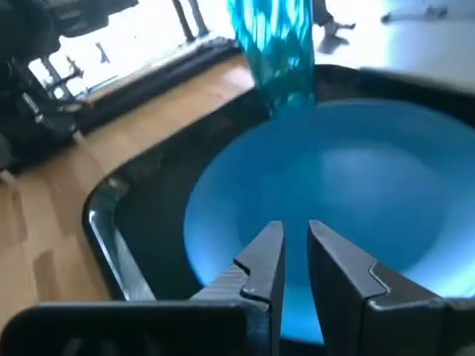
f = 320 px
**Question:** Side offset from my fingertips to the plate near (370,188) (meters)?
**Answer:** That's 0.076 m to the right.

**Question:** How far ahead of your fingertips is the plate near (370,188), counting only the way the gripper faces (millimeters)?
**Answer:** The plate near (370,188) is 153 mm ahead.

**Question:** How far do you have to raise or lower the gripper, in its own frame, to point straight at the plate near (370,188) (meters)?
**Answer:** Shift 0.046 m down.

